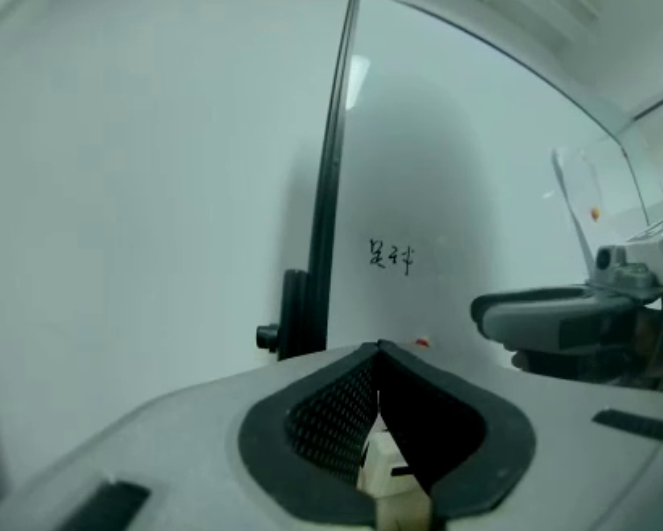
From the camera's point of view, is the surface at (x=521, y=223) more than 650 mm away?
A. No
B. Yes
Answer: A
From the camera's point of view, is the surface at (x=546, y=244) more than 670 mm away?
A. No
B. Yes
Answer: A
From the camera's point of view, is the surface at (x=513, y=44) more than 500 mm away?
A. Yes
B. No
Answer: A
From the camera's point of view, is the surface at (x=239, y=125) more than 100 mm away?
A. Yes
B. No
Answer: A
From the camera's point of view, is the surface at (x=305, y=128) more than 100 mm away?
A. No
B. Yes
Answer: B
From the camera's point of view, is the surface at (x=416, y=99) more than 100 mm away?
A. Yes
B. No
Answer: A
